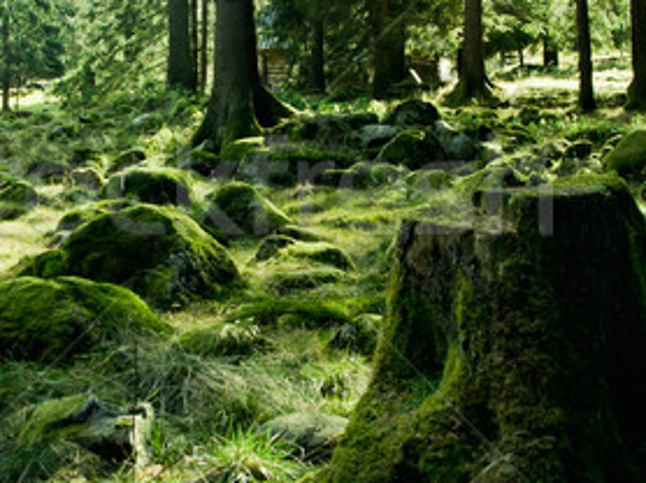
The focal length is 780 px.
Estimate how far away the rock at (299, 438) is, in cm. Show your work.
Endpoints: (260, 429), (345, 429)
Physical size ≈ 33.3 cm
Size in the image = 345 - 260 = 85 px
Distance = focal length * physical size / size in the image = 780 * 33.3 / 85 = 305.6 cm
